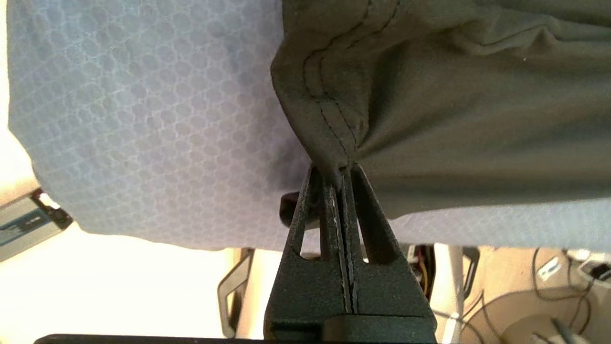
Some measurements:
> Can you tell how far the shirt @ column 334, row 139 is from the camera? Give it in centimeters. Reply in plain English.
12.1cm, roughly.
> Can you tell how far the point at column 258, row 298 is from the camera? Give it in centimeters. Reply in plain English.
60.1cm, roughly.
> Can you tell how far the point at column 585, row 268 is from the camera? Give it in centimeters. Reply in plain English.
97.4cm, roughly.
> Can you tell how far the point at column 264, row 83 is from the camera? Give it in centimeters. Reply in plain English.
13.8cm, roughly.
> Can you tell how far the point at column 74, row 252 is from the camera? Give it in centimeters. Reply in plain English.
70.4cm, roughly.
